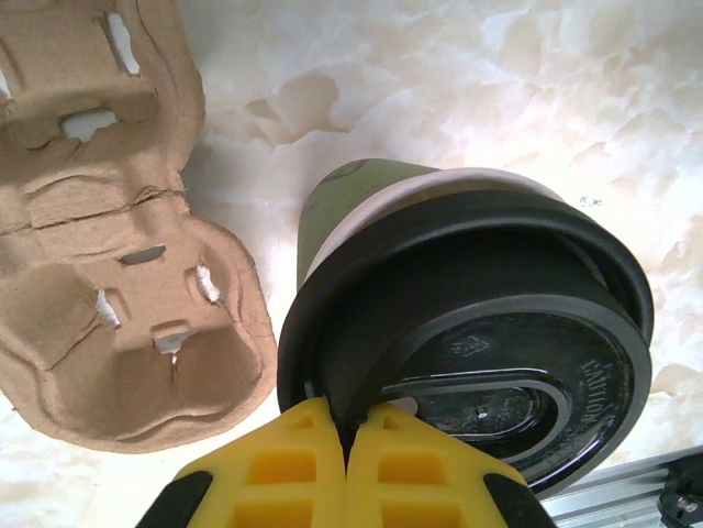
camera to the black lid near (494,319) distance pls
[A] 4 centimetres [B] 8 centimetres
B
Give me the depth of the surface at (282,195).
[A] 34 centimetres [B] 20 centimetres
B
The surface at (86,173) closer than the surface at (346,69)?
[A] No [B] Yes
B
